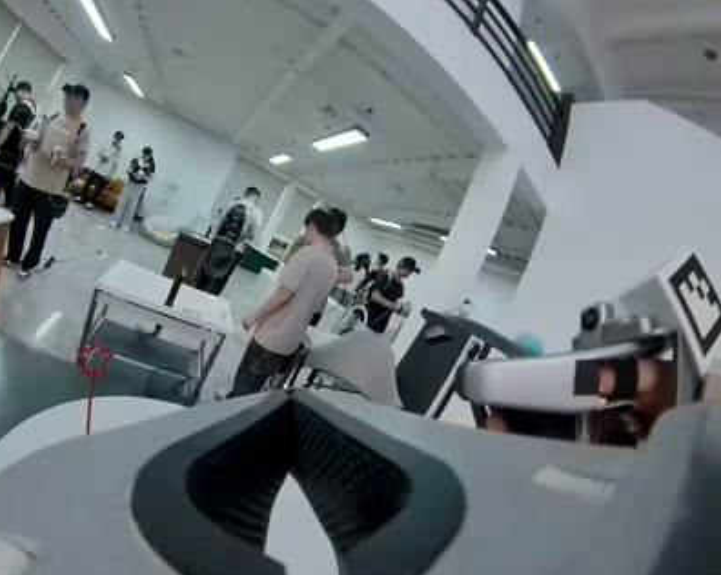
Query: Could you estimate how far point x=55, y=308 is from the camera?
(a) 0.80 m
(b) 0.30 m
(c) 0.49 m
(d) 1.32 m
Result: d
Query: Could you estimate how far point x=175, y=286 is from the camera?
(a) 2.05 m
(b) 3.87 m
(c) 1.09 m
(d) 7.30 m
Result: c
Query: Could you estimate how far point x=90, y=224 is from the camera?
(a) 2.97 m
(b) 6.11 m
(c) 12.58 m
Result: a
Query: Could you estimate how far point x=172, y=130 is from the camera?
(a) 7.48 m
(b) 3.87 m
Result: b
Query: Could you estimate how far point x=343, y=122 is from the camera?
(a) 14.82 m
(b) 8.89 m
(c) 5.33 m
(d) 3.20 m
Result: d
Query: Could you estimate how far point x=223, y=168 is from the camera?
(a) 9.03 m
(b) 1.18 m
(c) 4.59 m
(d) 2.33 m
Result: c
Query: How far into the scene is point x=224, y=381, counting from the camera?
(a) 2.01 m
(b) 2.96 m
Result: a
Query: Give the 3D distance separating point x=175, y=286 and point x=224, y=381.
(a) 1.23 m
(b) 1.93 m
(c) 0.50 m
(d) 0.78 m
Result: a
